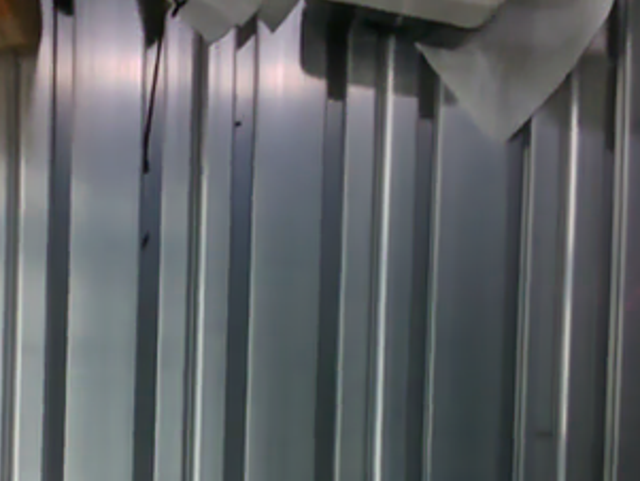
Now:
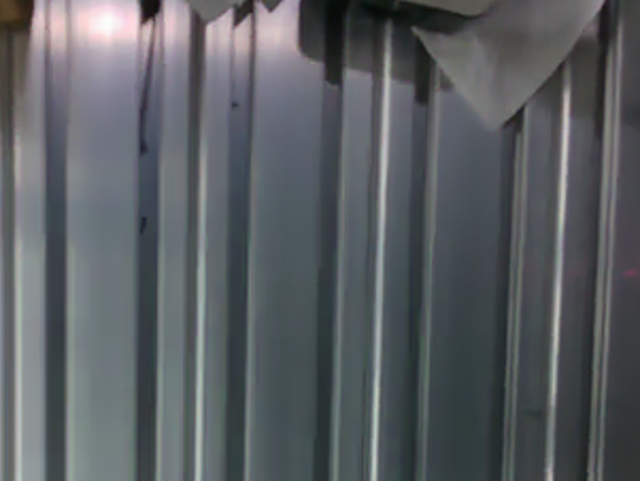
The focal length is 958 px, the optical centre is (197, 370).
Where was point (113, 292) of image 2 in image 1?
[115, 310]
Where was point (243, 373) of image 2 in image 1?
[245, 391]
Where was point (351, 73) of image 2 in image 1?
[355, 89]
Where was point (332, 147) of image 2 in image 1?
[335, 164]
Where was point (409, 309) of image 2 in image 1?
[414, 326]
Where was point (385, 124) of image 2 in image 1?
[388, 140]
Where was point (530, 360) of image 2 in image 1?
[540, 379]
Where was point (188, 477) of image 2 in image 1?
out of view
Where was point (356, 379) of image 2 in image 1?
[360, 397]
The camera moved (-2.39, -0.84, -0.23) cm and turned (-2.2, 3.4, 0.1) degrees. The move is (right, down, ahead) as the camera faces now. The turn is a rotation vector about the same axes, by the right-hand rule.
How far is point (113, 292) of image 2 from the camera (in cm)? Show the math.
Match in image 1: (115, 310)
Lens distortion: small
Without the rotation = (115, 310) rotated by (2.2, -3.4, -0.1) degrees = (57, 273)
Parallax in x = 57 − 113 = -56 px
Pixels from centre = 57 − 197 = -140 px
Depth = (focal length × move right − pixels from centre × move ahead) / parallax = (958 × (-2.39) − (-140) × (-0.23)) / (-56) = (-2289.62 − 32.2) / (-56) = -2321.82 / (-56) = 41.5 cm
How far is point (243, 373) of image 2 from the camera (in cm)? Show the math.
Match in image 1: (245, 391)
Lens distortion: small
Without the rotation = (245, 391) rotated by (2.2, -3.4, -0.1) degrees = (188, 354)
Parallax in x = 188 − 243 = -55 px
Pixels from centre = 188 − 197 = -9 px
Depth = (focal length × move right − pixels from centre × move ahead) / parallax = (958 × (-2.39) − (-9) × (-0.23)) / (-55) = (-2289.62 − 2.07) / (-55) = -2291.69 / (-55) = 41.7 cm
